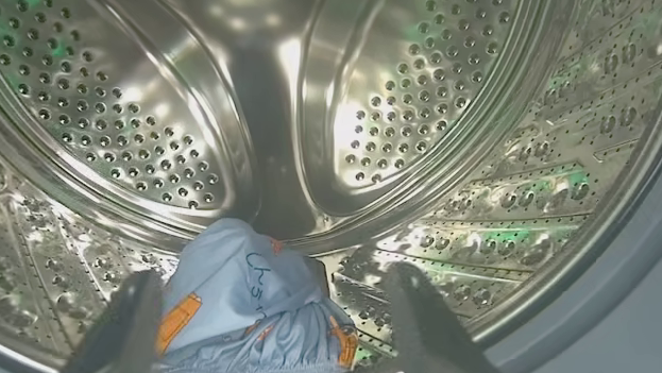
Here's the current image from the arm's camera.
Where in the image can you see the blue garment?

column 249, row 316

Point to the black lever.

Black lever not found

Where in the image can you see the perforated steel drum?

column 87, row 82

